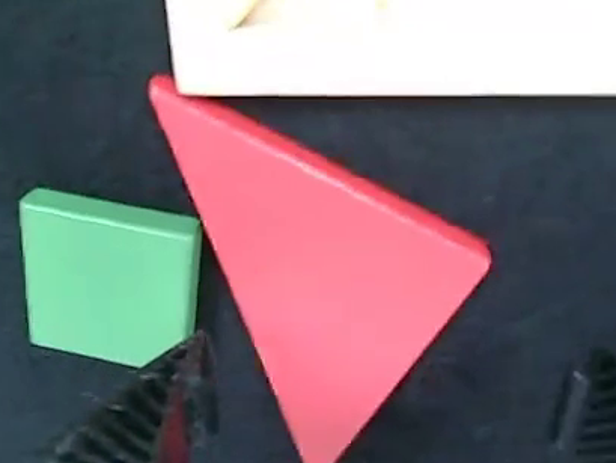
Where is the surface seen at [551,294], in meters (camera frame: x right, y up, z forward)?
(0.049, -0.013, 0.140)

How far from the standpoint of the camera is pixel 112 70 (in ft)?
0.417

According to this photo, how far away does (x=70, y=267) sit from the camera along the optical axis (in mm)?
139

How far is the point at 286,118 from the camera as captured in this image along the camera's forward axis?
5.06 inches

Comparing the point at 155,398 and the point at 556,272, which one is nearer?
the point at 155,398

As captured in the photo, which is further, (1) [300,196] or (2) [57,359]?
(2) [57,359]

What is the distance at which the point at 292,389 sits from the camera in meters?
0.151

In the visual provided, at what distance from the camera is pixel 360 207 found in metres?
0.129

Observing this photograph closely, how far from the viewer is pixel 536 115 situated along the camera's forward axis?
12.5 cm

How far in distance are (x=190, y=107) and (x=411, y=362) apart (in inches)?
2.68

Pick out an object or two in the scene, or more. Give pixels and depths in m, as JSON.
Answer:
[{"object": "green square", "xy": [112, 279], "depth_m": 0.139}, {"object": "red triangle", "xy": [324, 266], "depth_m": 0.136}]

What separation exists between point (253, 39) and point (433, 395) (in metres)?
0.086

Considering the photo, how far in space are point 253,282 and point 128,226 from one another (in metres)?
0.028

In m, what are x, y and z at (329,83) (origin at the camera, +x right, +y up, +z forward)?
(0.004, 0.025, 0.119)

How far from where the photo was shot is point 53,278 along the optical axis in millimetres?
140

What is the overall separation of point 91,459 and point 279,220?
59 mm

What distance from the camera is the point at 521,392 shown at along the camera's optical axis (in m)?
0.151
